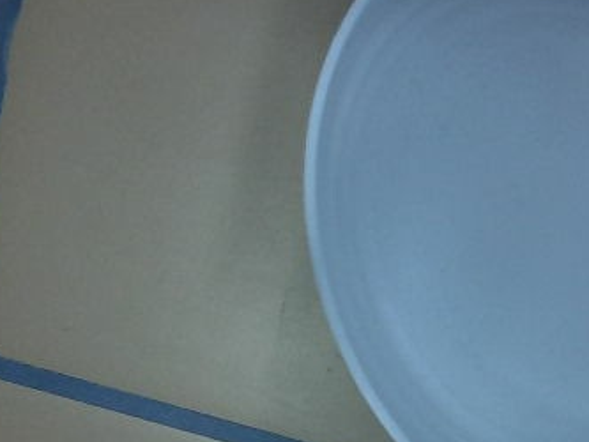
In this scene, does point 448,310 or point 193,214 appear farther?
point 193,214

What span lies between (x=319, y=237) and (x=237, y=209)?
0.063 m

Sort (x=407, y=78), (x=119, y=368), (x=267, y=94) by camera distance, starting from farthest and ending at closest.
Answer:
(x=119, y=368)
(x=267, y=94)
(x=407, y=78)

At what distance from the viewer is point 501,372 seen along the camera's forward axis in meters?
0.299

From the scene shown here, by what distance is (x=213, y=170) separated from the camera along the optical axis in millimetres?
323

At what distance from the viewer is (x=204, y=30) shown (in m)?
0.316

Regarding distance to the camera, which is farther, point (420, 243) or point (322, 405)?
point (322, 405)

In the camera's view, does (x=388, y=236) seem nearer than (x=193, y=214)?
Yes

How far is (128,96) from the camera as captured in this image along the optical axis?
0.322 meters

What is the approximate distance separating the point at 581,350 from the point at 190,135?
0.558 feet

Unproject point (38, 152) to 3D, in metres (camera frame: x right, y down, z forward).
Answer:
(-0.098, -0.026, 0.329)

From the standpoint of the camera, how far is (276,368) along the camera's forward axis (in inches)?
13.09

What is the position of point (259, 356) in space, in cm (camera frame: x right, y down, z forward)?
(-1.4, 5.5, 33.2)

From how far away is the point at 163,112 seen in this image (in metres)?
0.322

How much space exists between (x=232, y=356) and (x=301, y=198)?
70 millimetres

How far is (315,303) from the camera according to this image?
0.327 metres

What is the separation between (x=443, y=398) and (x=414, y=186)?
3.10 inches

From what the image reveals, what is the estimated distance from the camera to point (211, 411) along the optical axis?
338 millimetres

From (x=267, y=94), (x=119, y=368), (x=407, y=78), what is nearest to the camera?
(x=407, y=78)

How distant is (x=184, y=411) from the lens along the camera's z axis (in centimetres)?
33.8

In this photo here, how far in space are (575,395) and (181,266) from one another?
0.529 feet

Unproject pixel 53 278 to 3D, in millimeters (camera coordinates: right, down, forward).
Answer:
(-95, 23, 337)

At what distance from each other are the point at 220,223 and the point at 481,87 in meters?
0.112
